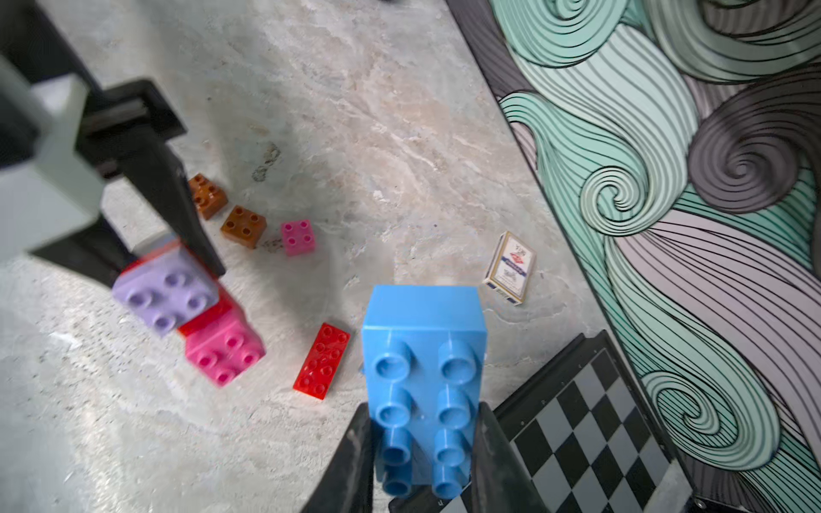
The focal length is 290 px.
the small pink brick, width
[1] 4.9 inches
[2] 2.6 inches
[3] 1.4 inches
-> 3
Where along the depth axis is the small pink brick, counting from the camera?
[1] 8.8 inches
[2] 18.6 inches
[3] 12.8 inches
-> 3
